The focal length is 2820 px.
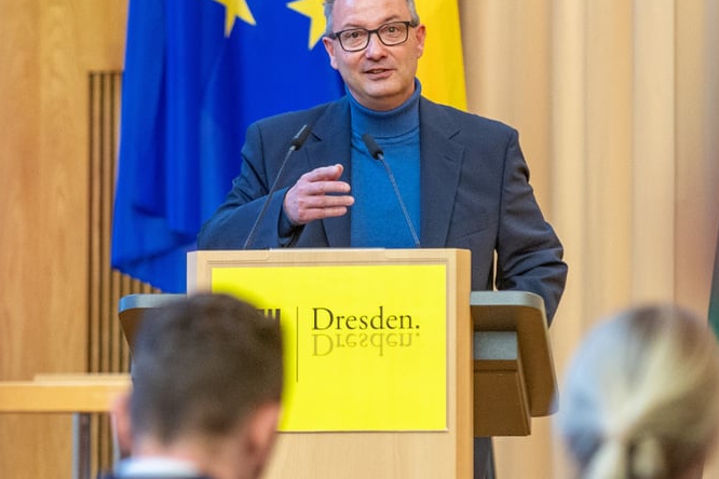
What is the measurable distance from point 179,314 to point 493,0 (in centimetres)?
755

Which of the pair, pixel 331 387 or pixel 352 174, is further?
pixel 352 174

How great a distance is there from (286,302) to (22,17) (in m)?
6.42

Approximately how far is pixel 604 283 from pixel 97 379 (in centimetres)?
216

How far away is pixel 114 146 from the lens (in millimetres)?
11459

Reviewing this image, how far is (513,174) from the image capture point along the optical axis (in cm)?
798

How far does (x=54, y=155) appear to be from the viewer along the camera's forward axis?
11.4 m

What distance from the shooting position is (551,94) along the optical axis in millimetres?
11005

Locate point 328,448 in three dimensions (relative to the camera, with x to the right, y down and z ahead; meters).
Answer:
(-0.06, 0.39, 5.28)

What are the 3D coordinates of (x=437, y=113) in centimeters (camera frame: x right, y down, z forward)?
(23, -36, 819)

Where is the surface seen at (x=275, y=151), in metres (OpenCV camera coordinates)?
(-0.23, -0.25, 7.93)

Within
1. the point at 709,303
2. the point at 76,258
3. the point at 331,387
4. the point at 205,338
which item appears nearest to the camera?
the point at 205,338

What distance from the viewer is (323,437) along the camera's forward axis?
208 inches

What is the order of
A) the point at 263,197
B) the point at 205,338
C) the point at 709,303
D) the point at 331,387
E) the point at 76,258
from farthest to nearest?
the point at 76,258 > the point at 709,303 > the point at 263,197 > the point at 331,387 > the point at 205,338

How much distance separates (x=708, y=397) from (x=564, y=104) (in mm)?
7507

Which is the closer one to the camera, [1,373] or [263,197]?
[263,197]

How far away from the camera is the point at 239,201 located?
25.4ft

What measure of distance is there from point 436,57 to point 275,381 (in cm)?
700

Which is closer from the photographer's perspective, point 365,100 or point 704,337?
point 704,337

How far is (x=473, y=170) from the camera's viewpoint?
7.94 metres

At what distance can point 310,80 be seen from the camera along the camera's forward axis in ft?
34.5

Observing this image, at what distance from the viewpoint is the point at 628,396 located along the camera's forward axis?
3326mm

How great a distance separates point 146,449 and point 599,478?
53cm
